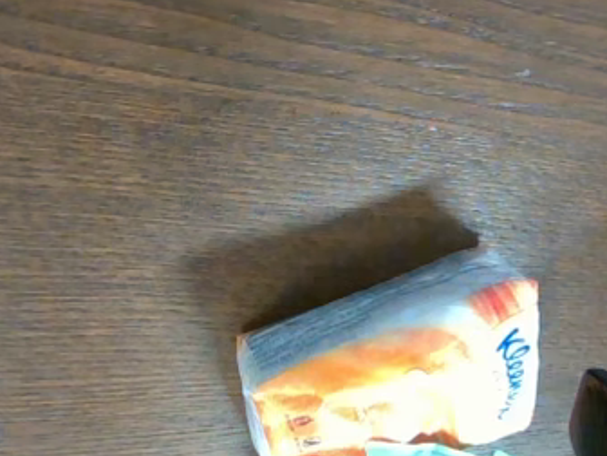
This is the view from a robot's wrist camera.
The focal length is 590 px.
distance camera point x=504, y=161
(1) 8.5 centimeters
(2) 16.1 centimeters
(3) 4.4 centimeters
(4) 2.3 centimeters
2
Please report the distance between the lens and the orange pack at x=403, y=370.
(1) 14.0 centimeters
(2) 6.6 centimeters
1
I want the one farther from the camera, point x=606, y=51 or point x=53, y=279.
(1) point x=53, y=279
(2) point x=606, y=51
2
